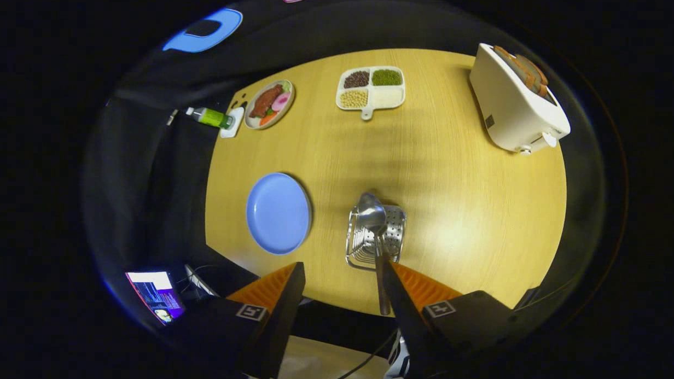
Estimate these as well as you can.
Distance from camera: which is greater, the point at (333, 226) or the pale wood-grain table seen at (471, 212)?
My answer is the point at (333, 226).
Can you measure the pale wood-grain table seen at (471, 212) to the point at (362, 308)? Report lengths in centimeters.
Roughly 31.5cm.
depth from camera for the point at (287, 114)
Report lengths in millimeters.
About 465mm from the camera.
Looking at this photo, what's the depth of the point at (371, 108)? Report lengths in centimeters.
About 34.6cm from the camera.
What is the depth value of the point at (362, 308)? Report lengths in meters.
0.302m, roughly.
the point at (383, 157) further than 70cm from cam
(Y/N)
N.
